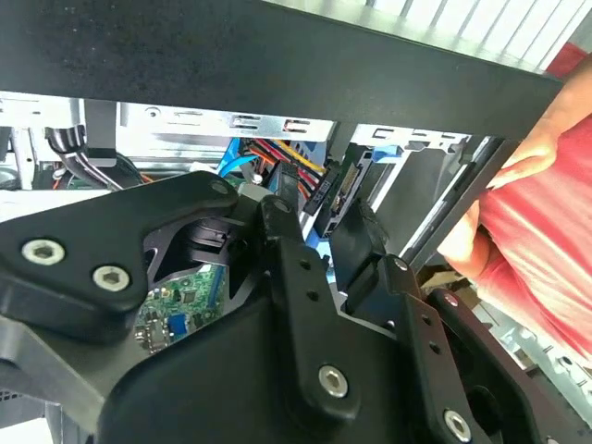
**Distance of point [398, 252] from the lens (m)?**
About 0.273m.

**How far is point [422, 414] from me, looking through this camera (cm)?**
The depth is 7.0cm.

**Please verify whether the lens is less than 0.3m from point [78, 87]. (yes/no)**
yes

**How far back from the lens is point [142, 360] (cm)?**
I'd say 6.4cm.

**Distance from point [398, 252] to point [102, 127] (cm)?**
About 21.7cm apart.

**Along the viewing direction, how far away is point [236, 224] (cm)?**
Point [236, 224] sits about 11.8cm away.

